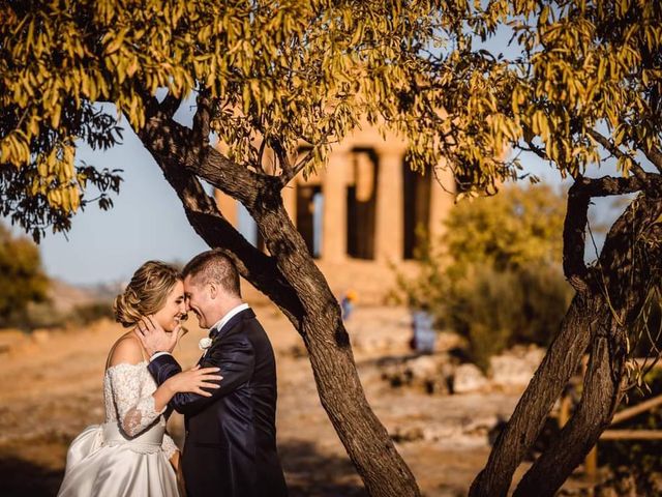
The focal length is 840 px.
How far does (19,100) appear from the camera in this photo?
428 cm

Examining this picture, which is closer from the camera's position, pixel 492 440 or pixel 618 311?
pixel 618 311

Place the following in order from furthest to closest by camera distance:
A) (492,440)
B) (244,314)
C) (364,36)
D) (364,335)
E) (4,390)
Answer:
(364,335), (4,390), (492,440), (364,36), (244,314)

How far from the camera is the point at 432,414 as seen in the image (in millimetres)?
14281

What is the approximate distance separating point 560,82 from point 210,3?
1980 mm

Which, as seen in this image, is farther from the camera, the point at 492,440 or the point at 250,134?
the point at 492,440

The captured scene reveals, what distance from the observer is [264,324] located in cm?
3155

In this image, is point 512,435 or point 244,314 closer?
point 244,314

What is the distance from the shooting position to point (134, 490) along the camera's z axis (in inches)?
180

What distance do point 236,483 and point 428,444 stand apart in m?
8.38

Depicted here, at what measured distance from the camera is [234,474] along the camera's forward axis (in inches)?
173

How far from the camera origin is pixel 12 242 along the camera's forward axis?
42656mm

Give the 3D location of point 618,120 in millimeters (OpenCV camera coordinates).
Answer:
(1663, -740, 4840)

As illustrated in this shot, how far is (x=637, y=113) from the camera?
16.2 ft

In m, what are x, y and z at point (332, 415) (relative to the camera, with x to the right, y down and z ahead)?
(0.01, 1.11, 5.53)

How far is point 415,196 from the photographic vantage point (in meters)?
42.9

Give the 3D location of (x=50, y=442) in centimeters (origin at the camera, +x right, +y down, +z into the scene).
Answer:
(-452, 312, 1343)

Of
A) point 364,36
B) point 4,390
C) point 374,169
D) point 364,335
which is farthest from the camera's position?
point 374,169

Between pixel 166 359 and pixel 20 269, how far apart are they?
4112 cm

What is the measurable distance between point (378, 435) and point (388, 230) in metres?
34.2

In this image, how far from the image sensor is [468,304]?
18.4 m

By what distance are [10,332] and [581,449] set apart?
3442 centimetres

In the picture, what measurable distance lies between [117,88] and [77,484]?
219cm
